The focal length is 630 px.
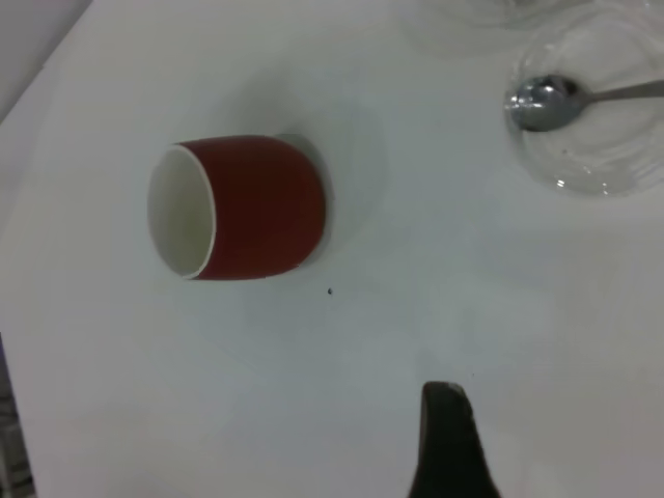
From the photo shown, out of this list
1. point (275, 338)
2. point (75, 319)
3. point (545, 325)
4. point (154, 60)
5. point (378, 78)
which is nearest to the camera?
point (545, 325)

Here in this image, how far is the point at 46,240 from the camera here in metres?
0.745

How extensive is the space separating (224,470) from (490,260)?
0.320 metres

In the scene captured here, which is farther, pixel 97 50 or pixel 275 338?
pixel 97 50

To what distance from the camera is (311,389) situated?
44.0 cm

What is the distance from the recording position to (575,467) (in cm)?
30.8

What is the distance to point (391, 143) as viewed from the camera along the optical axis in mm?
366

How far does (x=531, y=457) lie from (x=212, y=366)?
28.4 cm

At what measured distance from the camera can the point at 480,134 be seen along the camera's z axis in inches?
12.76

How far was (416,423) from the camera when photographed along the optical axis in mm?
376

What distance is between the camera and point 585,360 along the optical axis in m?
0.299

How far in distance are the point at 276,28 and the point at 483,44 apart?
6.37 inches

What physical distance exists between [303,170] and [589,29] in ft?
0.600

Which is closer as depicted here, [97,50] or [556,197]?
[556,197]

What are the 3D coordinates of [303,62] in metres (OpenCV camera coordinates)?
(-0.015, -0.125, 0.411)

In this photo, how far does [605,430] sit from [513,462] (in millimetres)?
56

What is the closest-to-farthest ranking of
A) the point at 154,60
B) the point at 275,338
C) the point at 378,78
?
the point at 378,78, the point at 275,338, the point at 154,60

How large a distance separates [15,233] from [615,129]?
0.753 m

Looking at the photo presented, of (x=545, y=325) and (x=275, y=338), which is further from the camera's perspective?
(x=275, y=338)

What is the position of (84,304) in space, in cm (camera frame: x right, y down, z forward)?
(-26.3, 5.4, 69.3)

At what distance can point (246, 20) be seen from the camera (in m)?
0.447

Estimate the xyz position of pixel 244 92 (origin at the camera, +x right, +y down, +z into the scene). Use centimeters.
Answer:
(-5.9, -11.7, 45.6)

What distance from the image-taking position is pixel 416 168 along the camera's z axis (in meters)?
0.355
